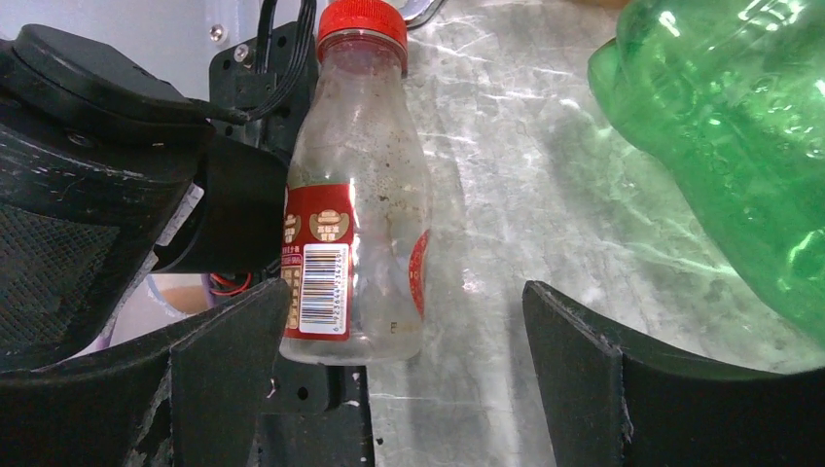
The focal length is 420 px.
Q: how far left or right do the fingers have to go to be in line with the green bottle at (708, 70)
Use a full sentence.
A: The lateral shift required before the jaws line up with the green bottle at (708, 70) is 3.2 in to the right.
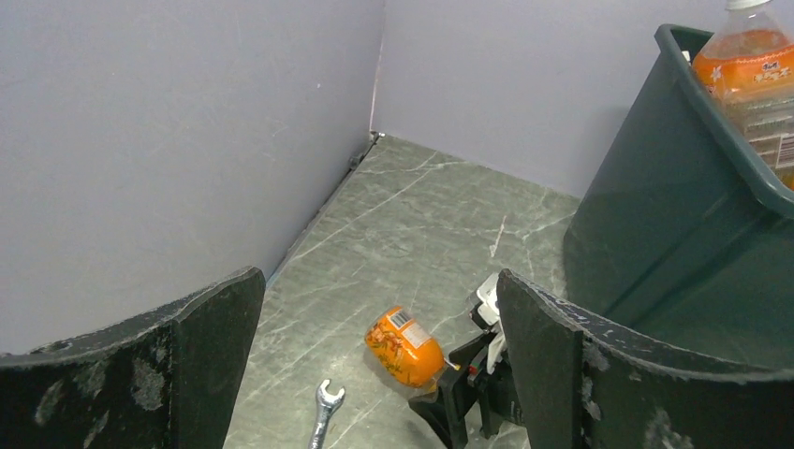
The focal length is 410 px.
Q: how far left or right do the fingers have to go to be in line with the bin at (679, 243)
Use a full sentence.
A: The lateral shift required before the jaws line up with the bin at (679, 243) is 10.1 in to the right.
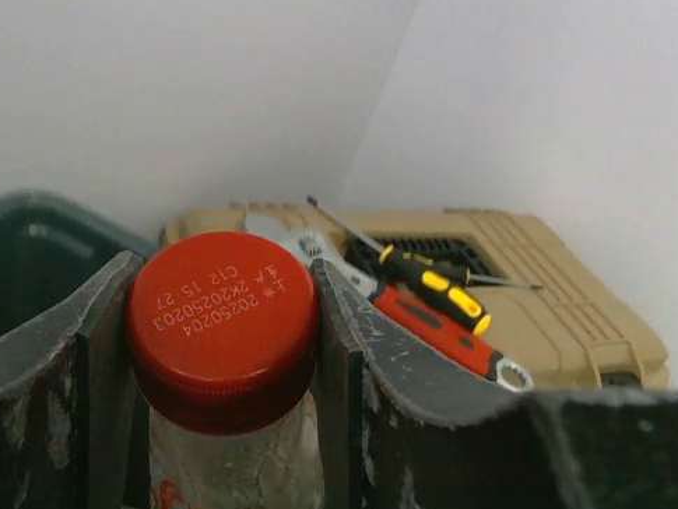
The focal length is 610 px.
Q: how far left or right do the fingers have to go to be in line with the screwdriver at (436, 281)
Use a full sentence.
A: The lateral shift required before the jaws line up with the screwdriver at (436, 281) is 6.0 in to the right.
